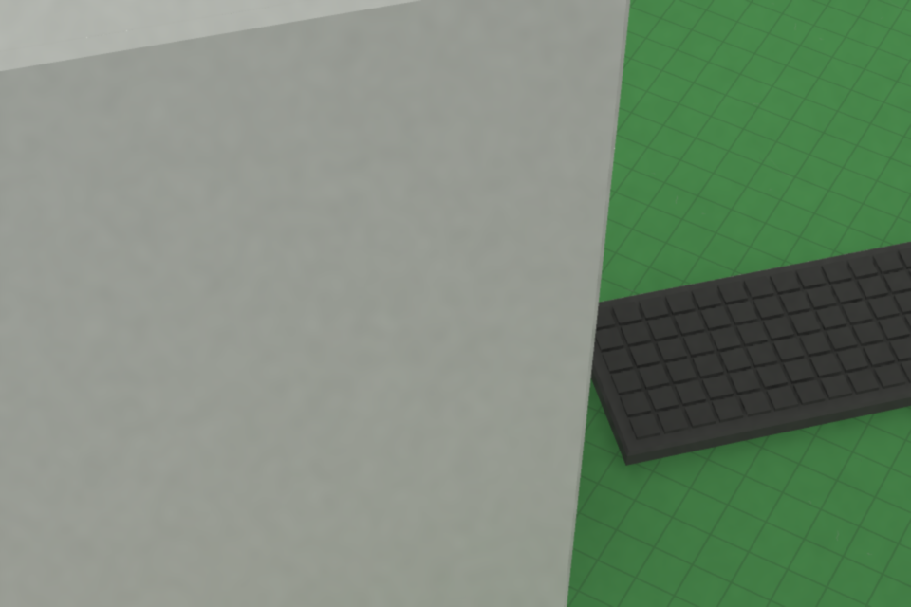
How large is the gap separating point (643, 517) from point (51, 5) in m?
0.718

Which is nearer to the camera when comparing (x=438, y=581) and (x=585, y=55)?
(x=585, y=55)

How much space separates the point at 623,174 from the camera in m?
1.605

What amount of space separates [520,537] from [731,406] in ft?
1.357

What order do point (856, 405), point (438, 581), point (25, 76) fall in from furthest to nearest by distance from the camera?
point (856, 405), point (438, 581), point (25, 76)

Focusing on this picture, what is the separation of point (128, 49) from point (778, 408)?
30.20 inches

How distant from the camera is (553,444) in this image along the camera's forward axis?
3.318 feet

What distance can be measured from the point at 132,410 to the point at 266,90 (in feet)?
0.583

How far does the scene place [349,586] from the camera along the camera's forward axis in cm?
105.3

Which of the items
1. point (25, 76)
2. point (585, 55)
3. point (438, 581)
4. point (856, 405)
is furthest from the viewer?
point (856, 405)

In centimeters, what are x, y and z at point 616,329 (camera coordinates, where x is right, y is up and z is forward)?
(10.8, -1.8, 148.6)

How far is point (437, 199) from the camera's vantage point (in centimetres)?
86.7

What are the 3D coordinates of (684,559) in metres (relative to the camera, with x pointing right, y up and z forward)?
(0.143, -0.160, 1.385)

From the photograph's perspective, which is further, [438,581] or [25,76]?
[438,581]

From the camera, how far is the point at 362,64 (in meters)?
0.802

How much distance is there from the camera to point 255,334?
898 millimetres

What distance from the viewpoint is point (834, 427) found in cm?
145.6

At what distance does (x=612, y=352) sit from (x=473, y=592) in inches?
16.26

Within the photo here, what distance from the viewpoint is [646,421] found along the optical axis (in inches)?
56.48

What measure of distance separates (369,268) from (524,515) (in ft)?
0.685

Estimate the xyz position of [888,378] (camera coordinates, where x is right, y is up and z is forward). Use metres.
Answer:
(0.286, -0.050, 1.462)

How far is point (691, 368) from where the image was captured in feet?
4.805
